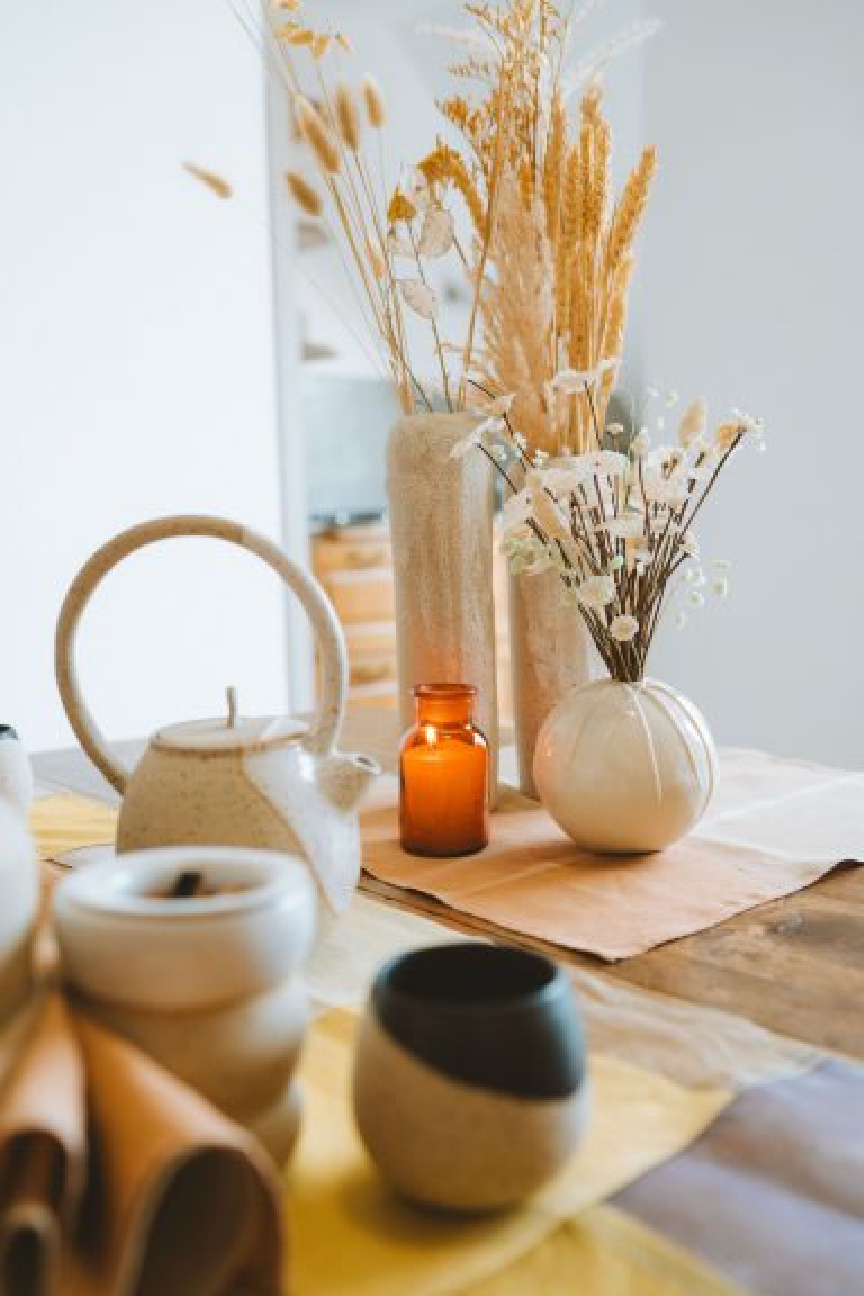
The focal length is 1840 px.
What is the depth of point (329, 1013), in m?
0.948
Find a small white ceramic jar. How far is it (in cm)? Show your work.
Pixel: (201, 970)
Opposite edges: (118, 858), (298, 1126)
Span in the image = sqrt((298 - 118)^2 + (1126 - 858)^2) = 323 px
Real span: about 13.2 cm
Distance from the camera = focal length * real span / span in the image = 1840 * 13.2 / 323 = 75.2 cm
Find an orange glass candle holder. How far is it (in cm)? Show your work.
Pixel: (444, 775)
Opposite edges: (442, 853), (444, 685)
Span in the image = sqrt((444 - 442)^2 + (853 - 685)^2) = 168 px
Real span: about 11.3 cm
Distance from the camera = focal length * real span / span in the image = 1840 * 11.3 / 168 = 123.8 cm
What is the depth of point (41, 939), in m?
0.771
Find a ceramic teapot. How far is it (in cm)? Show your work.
Pixel: (232, 745)
Opposite edges: (102, 547), (345, 903)
Span in the image = sqrt((345 - 102)^2 + (903 - 547)^2) = 431 px
Real span: about 22.7 cm
Distance from the camera = focal length * real span / span in the image = 1840 * 22.7 / 431 = 96.9 cm
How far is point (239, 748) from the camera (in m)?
0.960
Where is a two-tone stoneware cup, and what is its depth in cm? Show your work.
Pixel: (471, 1074)
Opposite edges: (464, 1209), (475, 943)
Span in the image = sqrt((475 - 464)^2 + (1209 - 943)^2) = 266 px
Real span: about 10.9 cm
Distance from the camera = focal length * real span / span in the image = 1840 * 10.9 / 266 = 75.4 cm
